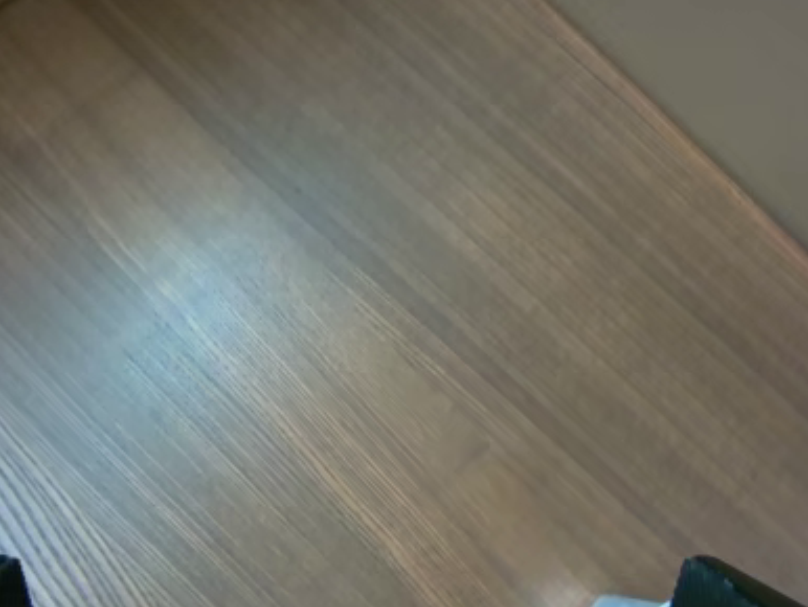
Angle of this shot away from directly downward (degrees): 19
